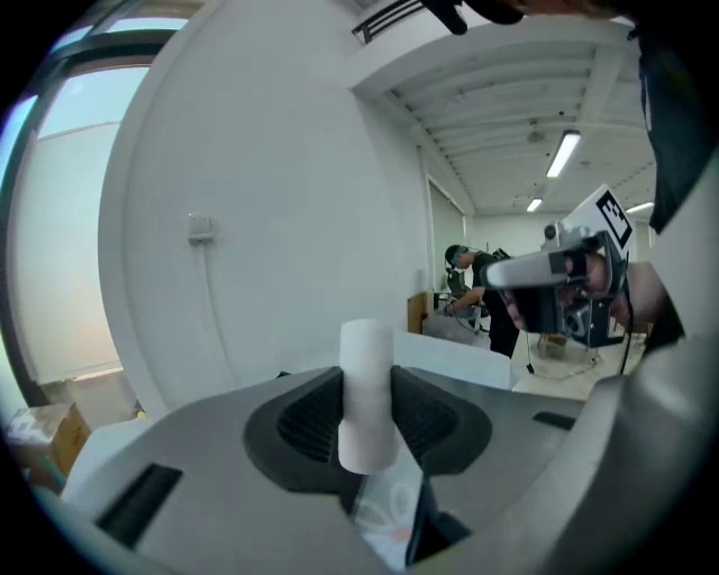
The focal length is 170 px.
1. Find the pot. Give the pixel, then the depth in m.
no pot in this image
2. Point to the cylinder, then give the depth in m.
(364, 388), 0.094 meters
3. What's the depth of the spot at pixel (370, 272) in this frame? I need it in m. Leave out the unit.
1.089
